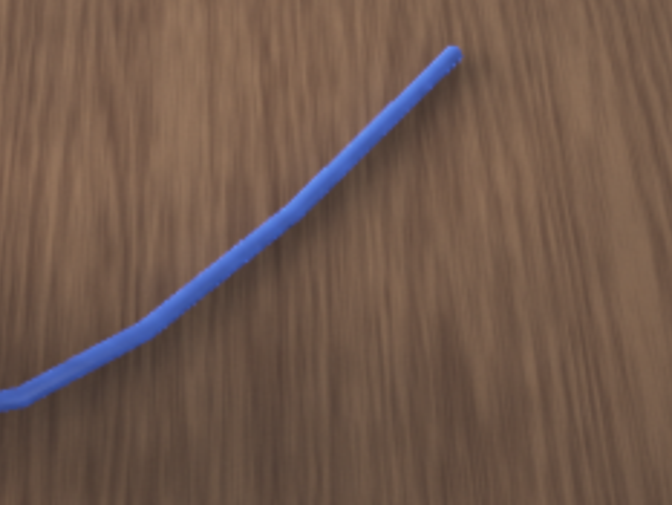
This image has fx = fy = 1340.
Distance of pixel 53,93 from camera < 50 centimetres?
Options: No | Yes
Answer: Yes
Need the farther of pixel 405,393 and pixel 601,90 from the camera.
Options: pixel 405,393 | pixel 601,90
Answer: pixel 601,90
Need depth of pixel 549,30 from the camera.
Options: 60 centimetres | 33 centimetres | 19 centimetres | 107 centimetres
Answer: 33 centimetres
Please verify whether the lens is less than 20 centimetres from pixel 21,235.
Options: No | Yes
Answer: No
